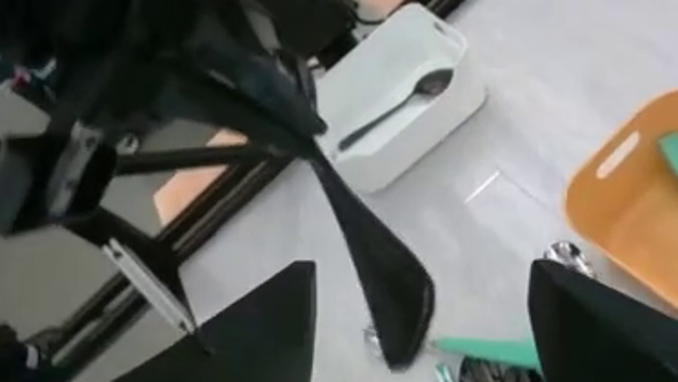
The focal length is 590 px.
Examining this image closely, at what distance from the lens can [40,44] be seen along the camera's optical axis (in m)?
0.21

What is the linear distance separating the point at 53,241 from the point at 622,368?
3160 mm

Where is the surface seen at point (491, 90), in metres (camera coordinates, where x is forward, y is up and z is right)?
(0.650, 0.113, 0.172)

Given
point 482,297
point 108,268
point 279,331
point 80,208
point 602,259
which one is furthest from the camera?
point 108,268

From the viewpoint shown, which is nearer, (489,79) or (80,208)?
(80,208)

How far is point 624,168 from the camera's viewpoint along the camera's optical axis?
18.50 inches

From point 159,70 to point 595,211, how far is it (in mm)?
383

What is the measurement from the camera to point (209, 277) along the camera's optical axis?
0.76 m

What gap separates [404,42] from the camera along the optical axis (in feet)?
2.26

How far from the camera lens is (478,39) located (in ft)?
2.31

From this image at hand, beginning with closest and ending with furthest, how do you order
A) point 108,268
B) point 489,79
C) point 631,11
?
point 631,11, point 489,79, point 108,268

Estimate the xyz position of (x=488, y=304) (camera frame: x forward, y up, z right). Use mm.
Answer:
(521, -101, 134)

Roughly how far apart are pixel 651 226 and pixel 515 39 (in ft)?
0.96

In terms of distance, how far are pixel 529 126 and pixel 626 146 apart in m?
0.15

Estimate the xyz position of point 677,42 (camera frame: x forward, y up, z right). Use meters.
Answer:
(0.546, 0.142, 0.325)

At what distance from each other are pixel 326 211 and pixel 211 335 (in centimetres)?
62.4

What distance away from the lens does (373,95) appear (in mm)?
714

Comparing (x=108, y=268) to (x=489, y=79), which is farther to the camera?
(x=108, y=268)

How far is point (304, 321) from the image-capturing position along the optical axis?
0.09m

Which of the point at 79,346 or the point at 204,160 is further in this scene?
the point at 79,346

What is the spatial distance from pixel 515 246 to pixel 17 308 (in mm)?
2804

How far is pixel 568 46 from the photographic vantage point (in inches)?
24.42

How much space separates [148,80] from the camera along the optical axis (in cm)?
21.3
